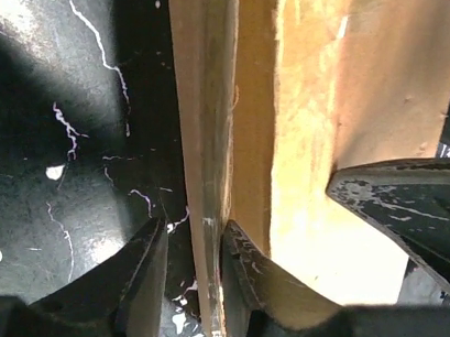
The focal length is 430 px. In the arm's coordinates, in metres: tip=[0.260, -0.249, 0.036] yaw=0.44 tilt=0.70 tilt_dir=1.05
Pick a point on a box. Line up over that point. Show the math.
Box: pixel (319, 28)
Going straight down, the gripper lands at: (152, 194)
Gap right in the image ~ 0.022 m
Gap up in the image ~ 0.068 m
Image right, in the arm's axes = (cos(yaw), sin(yaw)) = (cos(0.44), sin(0.44)) = (0.905, 0.426)
Image up, in the arm's axes = (-sin(yaw), cos(yaw)) = (-0.426, 0.905)
Move = gap right * image right + gap up * image up = 0.022 * (0.905, 0.426) + 0.068 * (-0.426, 0.905) = (-0.009, 0.071) m
New position = tip + move = (0.260, -0.249) + (-0.009, 0.071) = (0.251, -0.178) m
Distance to move = sqrt((-0.009)**2 + 0.071**2) = 0.072 m
Lined up before moving (within 0.02 m)? 0.072 >= 0.02, so no
